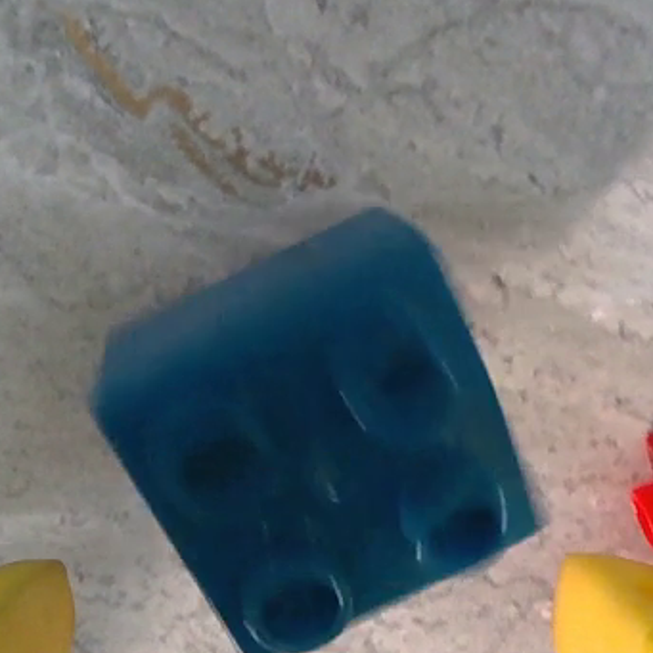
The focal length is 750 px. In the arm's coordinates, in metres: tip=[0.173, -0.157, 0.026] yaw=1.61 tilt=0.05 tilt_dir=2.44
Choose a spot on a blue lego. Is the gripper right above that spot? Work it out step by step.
Blue lego: pixel (303, 420)
Spot straight below the gripper: (309, 597)
Gap right in the image ≈ -0.001 m
Gap up in the image ≈ 0.028 m
Image right, in the arm's axes = (cos(yaw), sin(yaw)) = (cos(1.61), sin(1.61)) = (-0.039, 0.999)
Image up, in the arm's axes = (-sin(yaw), cos(yaw)) = (-0.999, -0.039)
Move = gap right × image right + gap up × image up = -0.001 × (-0.039, 0.999) + 0.028 × (-0.999, -0.039) = (-0.028, -0.002) m
Goal = tip + move = (0.173, -0.157) + (-0.028, -0.002) = (0.145, -0.159) m
Length of the move = √((-0.028)² + (-0.002)²) = 0.028 m
Lined up (within 0.02 m)? 0.028 ≥ 0.02, so no
